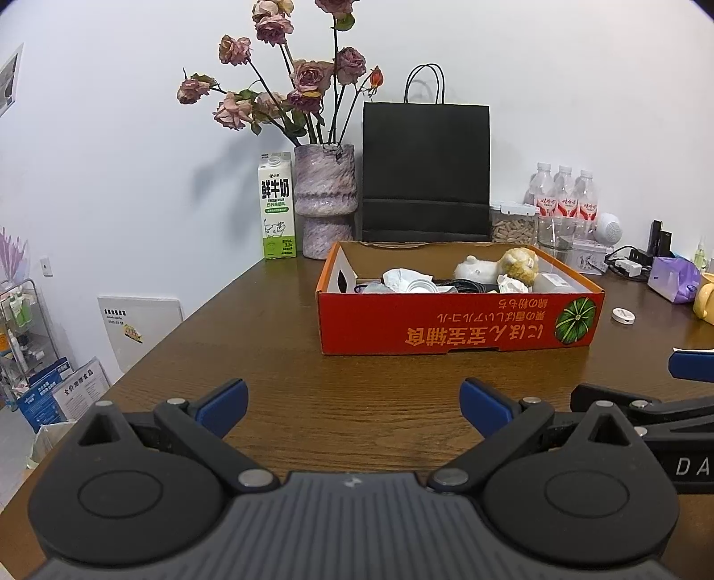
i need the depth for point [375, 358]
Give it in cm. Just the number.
34.6
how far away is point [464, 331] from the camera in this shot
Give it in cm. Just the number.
33.2
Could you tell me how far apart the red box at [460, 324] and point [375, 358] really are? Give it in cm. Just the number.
9.5
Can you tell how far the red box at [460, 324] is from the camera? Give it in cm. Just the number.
32.9
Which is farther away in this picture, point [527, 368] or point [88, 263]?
point [88, 263]
